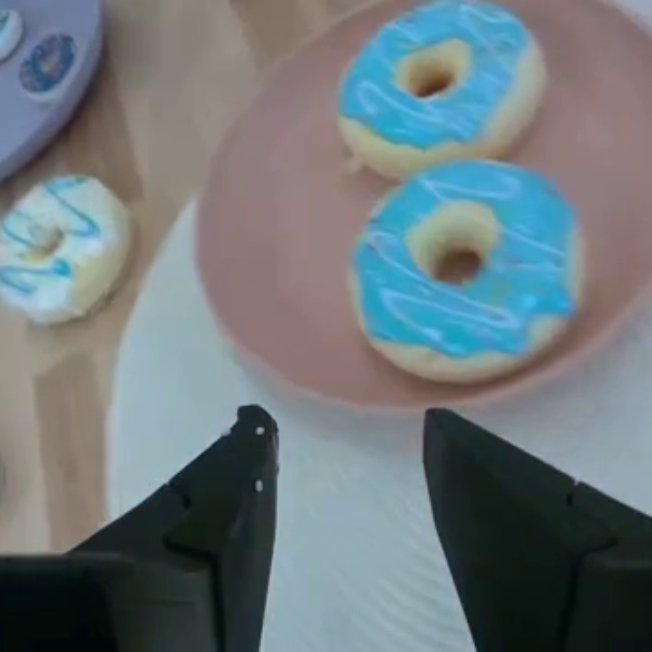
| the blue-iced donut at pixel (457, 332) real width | 8 cm |
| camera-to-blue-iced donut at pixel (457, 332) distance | 19 cm |
